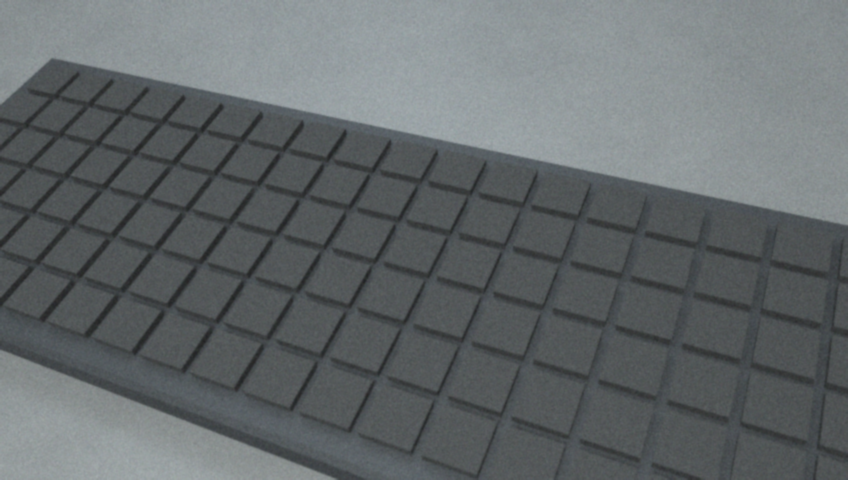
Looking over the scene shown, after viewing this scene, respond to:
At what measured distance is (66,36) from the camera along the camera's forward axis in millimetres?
388

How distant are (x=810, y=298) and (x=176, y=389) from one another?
189mm

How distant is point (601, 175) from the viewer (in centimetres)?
26.9

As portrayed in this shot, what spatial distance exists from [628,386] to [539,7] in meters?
0.210

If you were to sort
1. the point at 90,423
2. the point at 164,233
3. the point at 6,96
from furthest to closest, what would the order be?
the point at 6,96 → the point at 164,233 → the point at 90,423

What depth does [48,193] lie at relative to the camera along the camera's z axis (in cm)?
29.1

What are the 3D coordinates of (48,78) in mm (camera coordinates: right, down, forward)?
(-164, -70, 337)

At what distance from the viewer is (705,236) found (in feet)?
0.810

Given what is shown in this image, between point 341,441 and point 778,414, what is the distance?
0.117m

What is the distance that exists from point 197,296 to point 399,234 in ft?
0.225

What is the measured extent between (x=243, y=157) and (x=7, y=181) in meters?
0.092

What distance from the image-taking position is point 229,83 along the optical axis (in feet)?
1.144

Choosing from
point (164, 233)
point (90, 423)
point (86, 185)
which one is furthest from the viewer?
point (86, 185)

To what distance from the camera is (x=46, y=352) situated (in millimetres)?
247

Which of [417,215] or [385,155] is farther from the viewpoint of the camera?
[385,155]

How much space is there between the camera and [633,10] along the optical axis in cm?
35.1

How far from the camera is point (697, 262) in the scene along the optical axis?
0.790 ft

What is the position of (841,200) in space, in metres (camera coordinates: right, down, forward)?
(0.145, -0.014, 0.268)

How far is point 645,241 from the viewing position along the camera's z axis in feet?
0.802

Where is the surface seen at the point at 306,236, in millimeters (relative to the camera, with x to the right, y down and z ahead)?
(-40, -1, 261)

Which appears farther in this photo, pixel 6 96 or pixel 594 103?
pixel 6 96

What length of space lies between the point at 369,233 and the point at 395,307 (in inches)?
1.27
